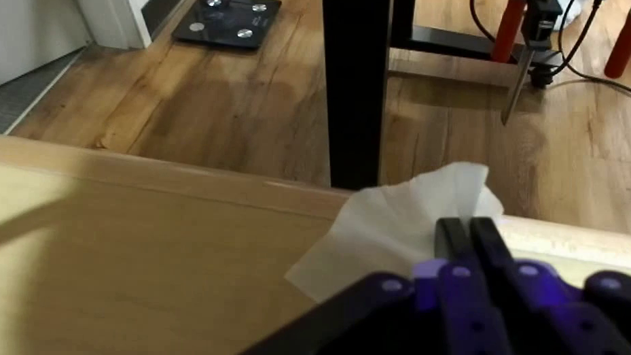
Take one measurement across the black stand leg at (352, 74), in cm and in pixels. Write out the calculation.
Real size ≈ 8.0 cm
Edge pixels: (325, 74), (386, 74)
Apparent size = 386 - 325 = 61 px
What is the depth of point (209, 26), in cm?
157.9
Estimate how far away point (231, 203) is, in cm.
19.7
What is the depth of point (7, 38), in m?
1.325
